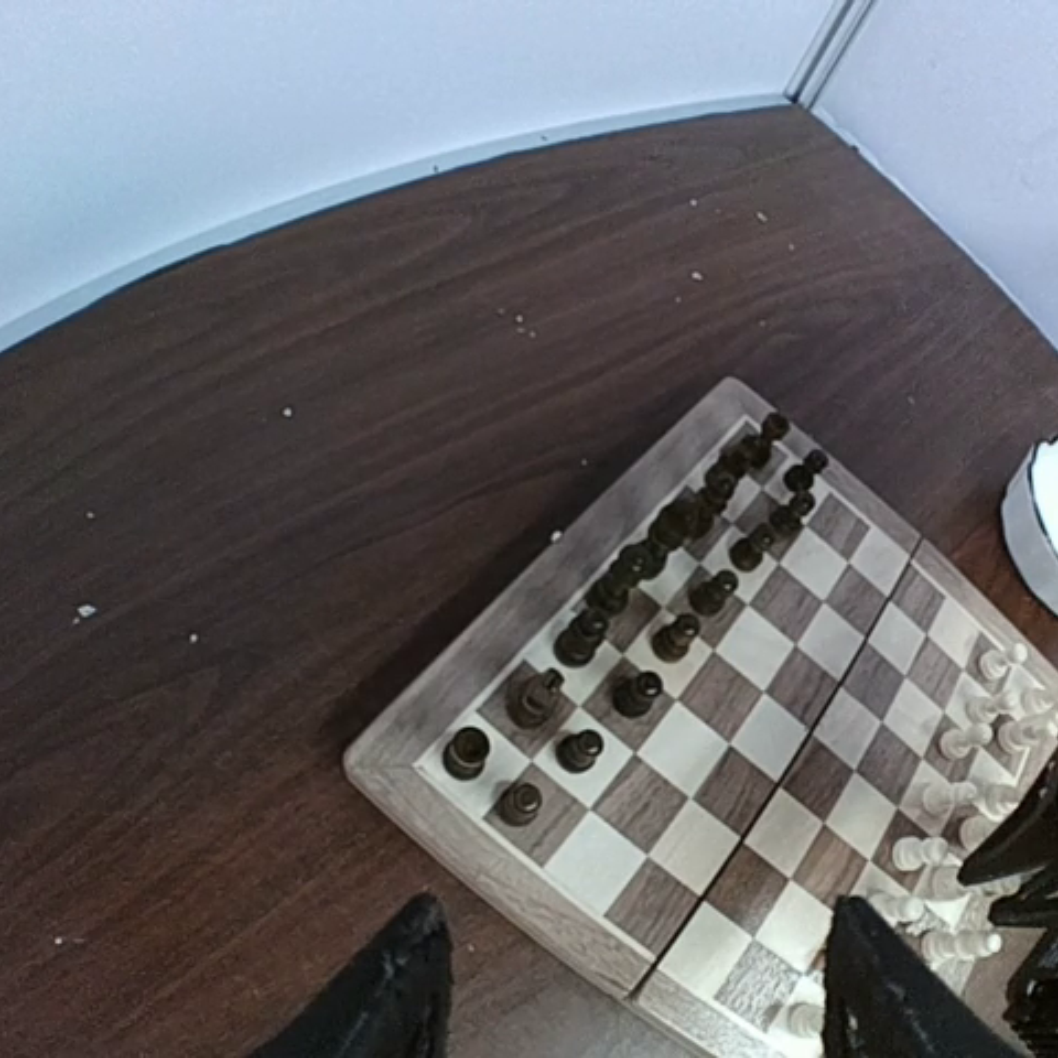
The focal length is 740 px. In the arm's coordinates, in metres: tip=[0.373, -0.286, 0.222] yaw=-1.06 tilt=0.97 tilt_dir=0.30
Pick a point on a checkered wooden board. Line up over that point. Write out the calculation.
Checkered wooden board: pixel (635, 836)
Where the gripper would land: (483, 927)
Offset right in the image ≈ 0.056 m
Offset up in the image ≈ 0.040 m
Image right, in the arm's axes = (cos(yaw), sin(yaw)) = (cos(-1.06), sin(-1.06)) = (0.489, -0.872)
Image up, in the arm's axes = (-sin(yaw), cos(yaw)) = (0.872, 0.489)
Move = offset right · image right + offset up · image up = 0.056 · (0.489, -0.872) + 0.040 · (0.872, 0.489) = (0.062, -0.029) m
New position = tip + move = (0.373, -0.286) + (0.062, -0.029) = (0.435, -0.315) m
Distance to move = √(0.062² + (-0.029)²) = 0.068 m
Lined up to begin with (within 0.02 m)? 0.068 ≥ 0.02, so no
